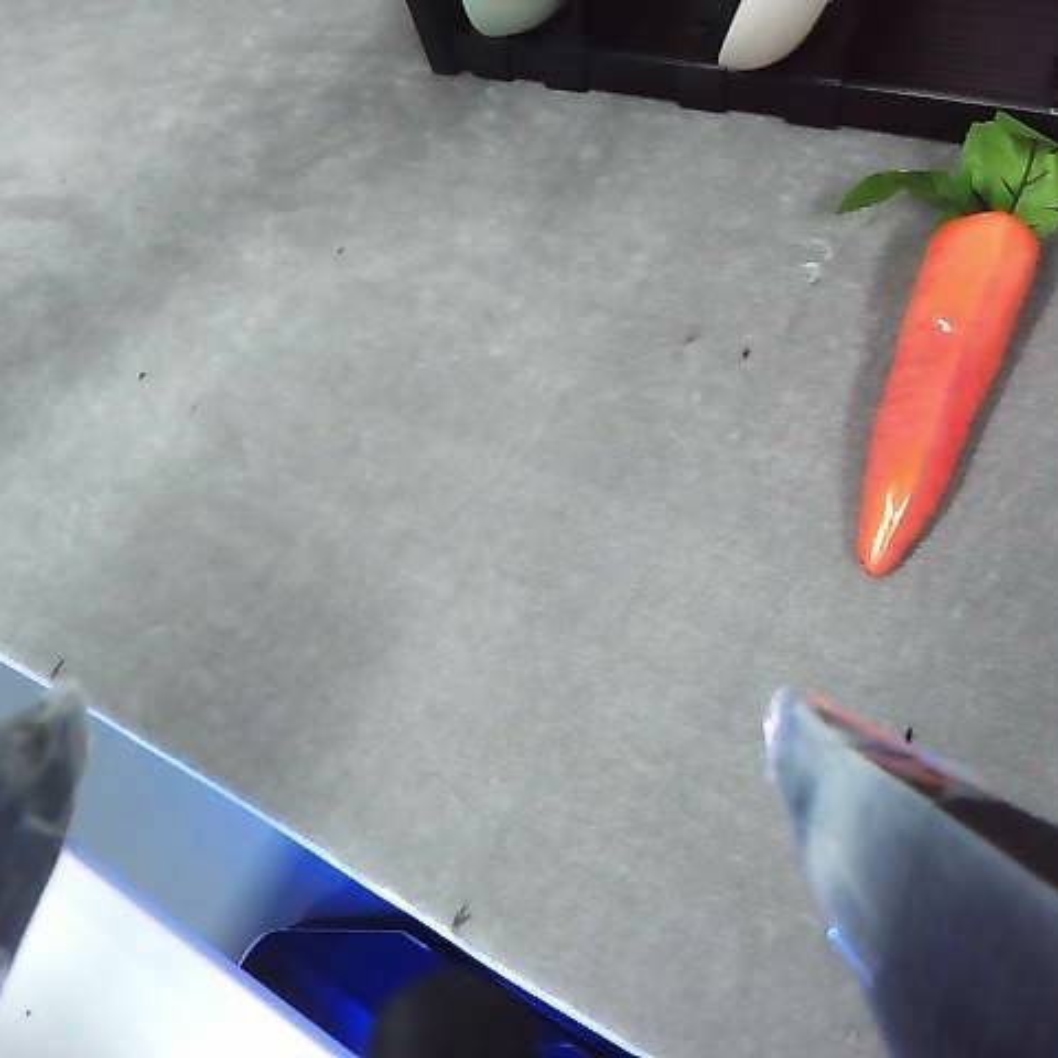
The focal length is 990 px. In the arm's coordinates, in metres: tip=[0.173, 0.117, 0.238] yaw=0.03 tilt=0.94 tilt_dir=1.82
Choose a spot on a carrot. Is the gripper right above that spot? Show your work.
Carrot: pixel (1008, 188)
Where the gripper would land: (624, 955)
Offset right in the picture ≈ 0.172 m
Offset up in the picture ≈ 0.261 m
Picture right, in the arm's axes = (cos(yaw), sin(yaw)) = (cos(0.03), sin(0.03)) = (1.000, 0.030)
Picture up, in the arm's axes = (-sin(yaw), cos(yaw)) = (-0.030, 1.000)
Move = offset right * picture right + offset up * picture up = 0.172 * (1.000, 0.030) + 0.261 * (-0.030, 1.000) = (0.164, 0.266) m
New position = tip + move = (0.173, 0.117) + (0.164, 0.266) = (0.337, 0.383) m
Distance to move = sqrt(0.164^2 + 0.266^2) = 0.312 m
Lined up (within 0.02 m)? 0.312 >= 0.02, so no
